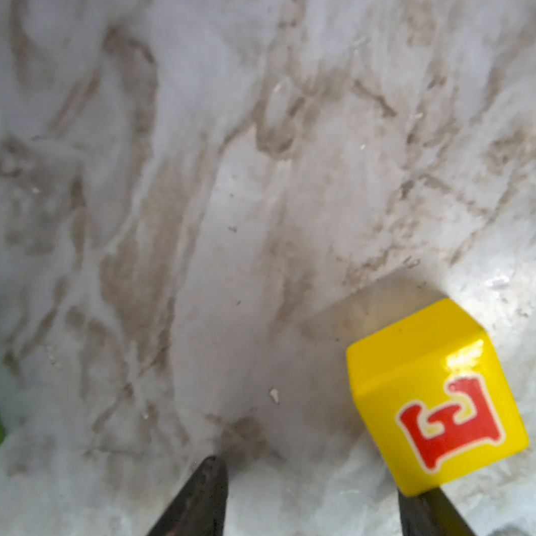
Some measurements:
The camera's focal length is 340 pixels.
open gripper how much for the block at (431, 390)? [millimeters] Just the number.

29

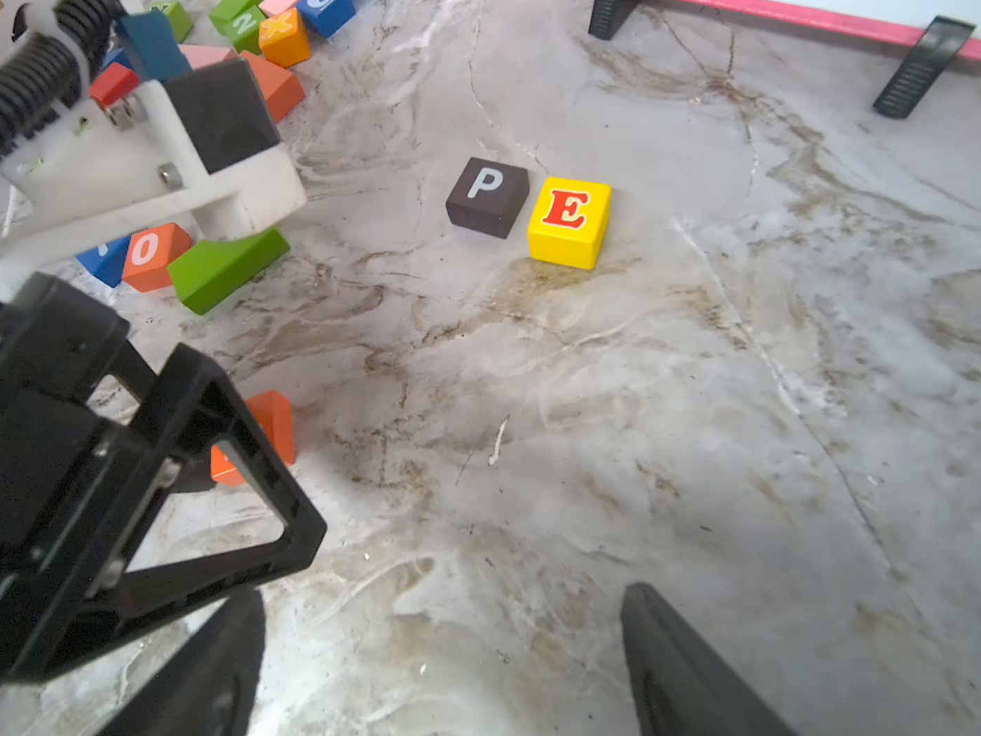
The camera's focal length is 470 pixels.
open gripper how much for the yellow cube at (567, 228)? [millimeters] Just the number.

30

